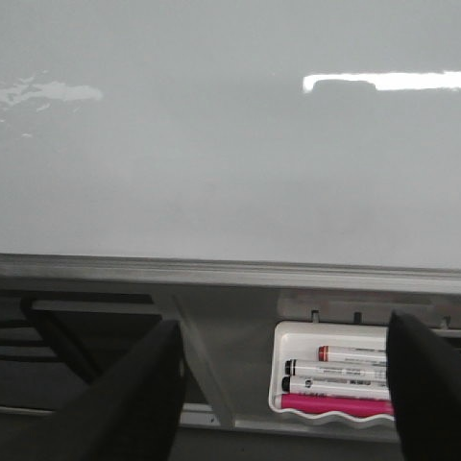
Which way is the white marker near <327, 352> from the gripper, left or right? Tell me briefly.
Answer: Right for the white marker near <327, 352>.
Going 20 inches along the direction the fingers point: short of the white marker near <327, 352> still? Answer yes or no.
Answer: no
Vertical misalignment, gripper frame, to the white marker near <327, 352>: how much and which way? Tell me briefly.
Answer: Estimate: 7.8 inches down.
